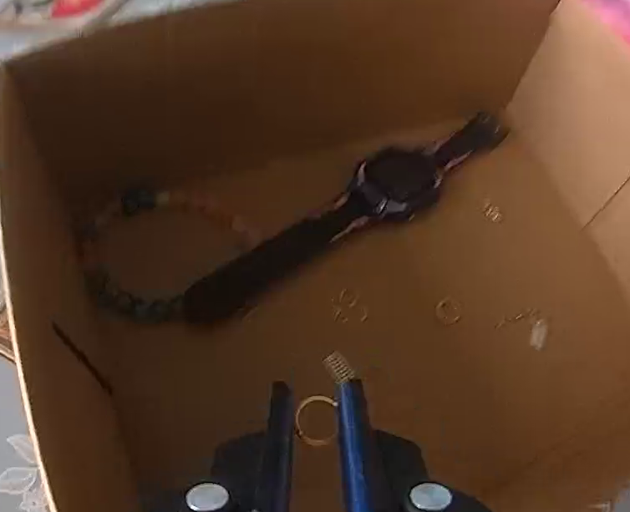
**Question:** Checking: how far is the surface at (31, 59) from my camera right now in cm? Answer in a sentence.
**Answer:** I'd say 17.6 cm.

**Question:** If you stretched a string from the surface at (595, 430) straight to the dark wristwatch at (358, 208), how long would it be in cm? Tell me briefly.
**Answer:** Estimated: 17.4 cm.

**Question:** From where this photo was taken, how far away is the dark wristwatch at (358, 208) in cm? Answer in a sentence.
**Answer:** It's about 27.6 cm away.

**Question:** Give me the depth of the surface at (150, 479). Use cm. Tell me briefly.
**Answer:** Looks like 20.3 cm.

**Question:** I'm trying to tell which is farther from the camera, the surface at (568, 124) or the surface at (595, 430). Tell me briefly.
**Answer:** the surface at (568, 124)

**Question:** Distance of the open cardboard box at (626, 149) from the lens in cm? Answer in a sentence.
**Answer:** The open cardboard box at (626, 149) sits about 25.8 cm away.

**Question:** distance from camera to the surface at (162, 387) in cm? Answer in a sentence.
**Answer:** I'd say 22.5 cm.

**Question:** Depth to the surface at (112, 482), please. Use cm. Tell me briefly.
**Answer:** 16.4 cm.

